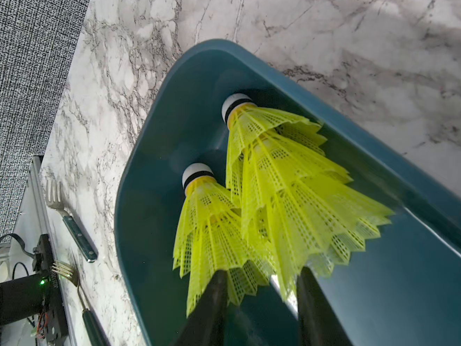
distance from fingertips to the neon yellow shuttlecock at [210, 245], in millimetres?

45 mm.

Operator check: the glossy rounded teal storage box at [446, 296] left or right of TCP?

Right.

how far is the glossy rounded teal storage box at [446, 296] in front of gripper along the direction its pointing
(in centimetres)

0.9 cm.

